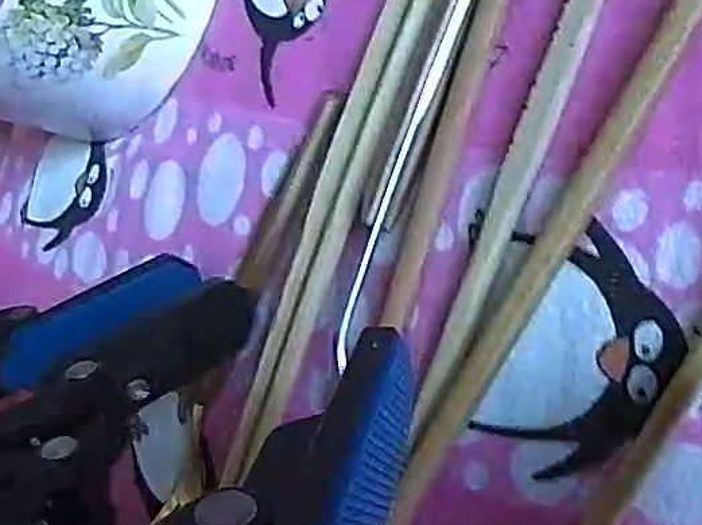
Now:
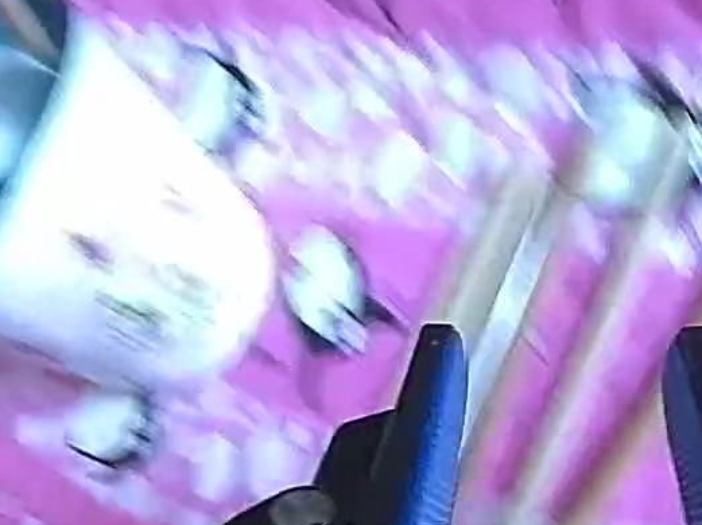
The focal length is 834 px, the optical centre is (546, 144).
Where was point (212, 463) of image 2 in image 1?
[165, 196]
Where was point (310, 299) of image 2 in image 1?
out of view
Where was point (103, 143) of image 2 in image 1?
out of view
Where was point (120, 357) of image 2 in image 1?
[62, 85]
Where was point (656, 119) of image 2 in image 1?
out of view
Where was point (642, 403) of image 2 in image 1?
[665, 22]
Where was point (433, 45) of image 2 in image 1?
out of view
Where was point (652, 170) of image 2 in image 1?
out of view
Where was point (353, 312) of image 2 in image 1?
out of view
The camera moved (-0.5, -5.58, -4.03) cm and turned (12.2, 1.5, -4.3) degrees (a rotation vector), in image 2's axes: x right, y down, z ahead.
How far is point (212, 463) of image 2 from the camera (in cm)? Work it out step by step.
Same point in image 1: (165, 196)
Lens distortion: too large to triangulate
Depth ≈ 25.4 cm
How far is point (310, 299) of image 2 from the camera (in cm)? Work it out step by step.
Same point in image 1: out of view, so can't triangulate
Depth ≈ 27.4 cm
